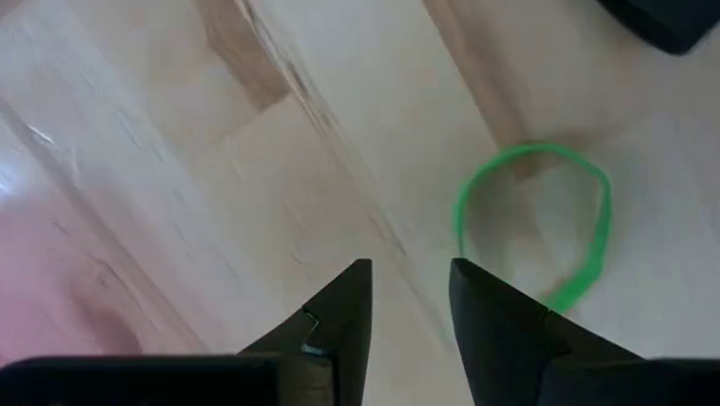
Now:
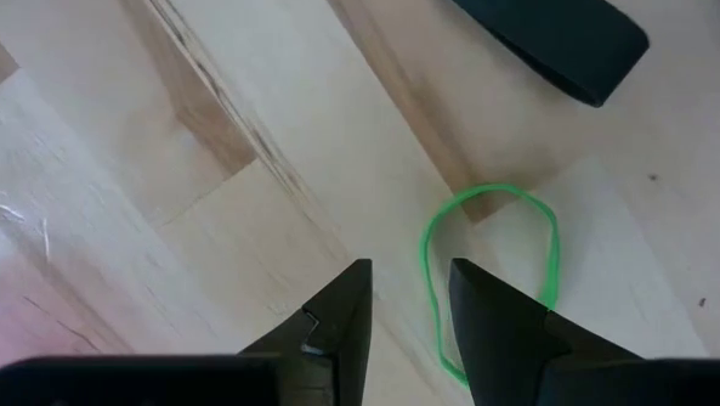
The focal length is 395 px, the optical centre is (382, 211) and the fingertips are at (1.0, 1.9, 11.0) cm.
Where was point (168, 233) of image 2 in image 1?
[195, 168]
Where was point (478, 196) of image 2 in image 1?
[526, 154]
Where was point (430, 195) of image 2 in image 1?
[473, 149]
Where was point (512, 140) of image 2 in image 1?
[572, 93]
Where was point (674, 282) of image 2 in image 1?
out of view
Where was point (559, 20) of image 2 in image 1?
out of view
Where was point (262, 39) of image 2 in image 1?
out of view
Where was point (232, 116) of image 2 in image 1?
[266, 45]
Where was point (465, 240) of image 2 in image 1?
[506, 201]
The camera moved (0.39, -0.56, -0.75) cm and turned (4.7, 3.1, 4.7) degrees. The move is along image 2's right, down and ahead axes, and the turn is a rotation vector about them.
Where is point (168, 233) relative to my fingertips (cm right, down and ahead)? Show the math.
Same point in image 1: (195, 168)
Lens distortion: small
With the camera's turn undone = (195, 168) rotated by (-4.7, -3.1, -4.7) degrees = (167, 216)
Parallax in y = 216 - 233 = -17 px
Pixels from centre = 216 - 211 = 5 px
Depth = (focal length * move down - pixels from centre * move ahead) / parallax = (395 * (-0.56) - 5 * (-0.75)) / (-17) = (-221.2 - (-3.75)) / (-17) = -217.45 / (-17) = 12.8 cm
Right of the camera = (x - centre x) * depth / focal length = (168 - 382) * 12.8 / 395 = -6.9 cm
Down from the camera = (y - centre y) * depth / focal length = (233 - 211) * 12.8 / 395 = 0.7 cm
From the fingertips = (right, down, depth) - fingertips = (-6.9, 0.7, 12.8) - (1.0, 1.9, 11.0) = (-7.9, -1.2, 1.8) cm
Is that point where the fingertips would close? no
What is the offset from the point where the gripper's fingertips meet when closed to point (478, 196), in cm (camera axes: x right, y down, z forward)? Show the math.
Same point in image 1: (526, 154)
Lens distortion: small
With the camera's turn undone = (526, 154) rotated by (-4.7, -3.1, -4.7) degrees = (497, 177)
Parallax in x = 497 - 478 = 19 px
Pixels from centre = 497 - 382 = 115 px
Depth = (focal length * move right - pixels from centre * move ahead) / parallax = (395 * 0.39 - 115 * (-0.75)) / 19 = (154.05 - (-86.25)) / 19 = 240.3 / 19 = 12.6 cm
Right of the camera = (x - centre x) * depth / focal length = (478 - 382) * 12.6 / 395 = 3.1 cm
Down from the camera = (y - centre y) * depth / focal length = (196 - 211) * 12.6 / 395 = -0.5 cm
From the fingertips = (right, down, depth) - fingertips = (3.1, -0.5, 12.6) - (1.0, 1.9, 11.0) = (2.1, -2.4, 1.6) cm
Is that point where the fingertips would close? no
